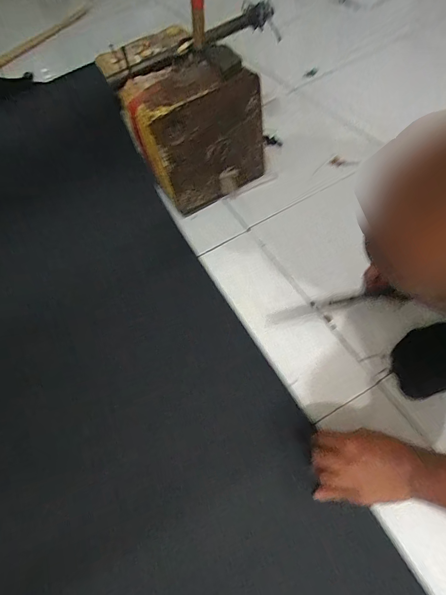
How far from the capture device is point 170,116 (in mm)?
598

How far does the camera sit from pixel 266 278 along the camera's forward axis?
660 mm

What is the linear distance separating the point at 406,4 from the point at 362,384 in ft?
4.740

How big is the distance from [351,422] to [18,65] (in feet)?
5.844

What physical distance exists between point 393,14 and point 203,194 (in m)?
1.107

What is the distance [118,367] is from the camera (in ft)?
3.178

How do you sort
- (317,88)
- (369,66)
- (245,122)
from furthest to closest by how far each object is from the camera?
(369,66) → (317,88) → (245,122)

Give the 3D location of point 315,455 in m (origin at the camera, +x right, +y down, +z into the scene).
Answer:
(0.120, 0.204, 0.426)

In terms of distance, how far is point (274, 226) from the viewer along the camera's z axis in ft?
2.385

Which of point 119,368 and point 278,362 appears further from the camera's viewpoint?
point 119,368

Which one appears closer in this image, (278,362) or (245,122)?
(278,362)

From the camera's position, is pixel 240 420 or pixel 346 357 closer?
pixel 346 357

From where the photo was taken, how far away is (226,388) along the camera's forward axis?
3.339 feet

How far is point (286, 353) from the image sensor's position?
0.560m

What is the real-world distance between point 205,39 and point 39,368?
886mm

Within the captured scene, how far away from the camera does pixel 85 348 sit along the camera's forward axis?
911 mm

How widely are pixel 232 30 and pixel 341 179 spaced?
0.397 m

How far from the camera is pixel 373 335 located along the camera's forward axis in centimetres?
55.5

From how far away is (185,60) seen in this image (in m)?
0.658

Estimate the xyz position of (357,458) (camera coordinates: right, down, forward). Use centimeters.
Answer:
(16.0, 19.2, 39.3)

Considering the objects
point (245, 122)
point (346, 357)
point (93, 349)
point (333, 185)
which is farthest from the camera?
point (93, 349)

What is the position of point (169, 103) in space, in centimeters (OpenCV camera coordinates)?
(-9.8, -35.5, 60.2)

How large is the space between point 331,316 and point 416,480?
10.94 inches
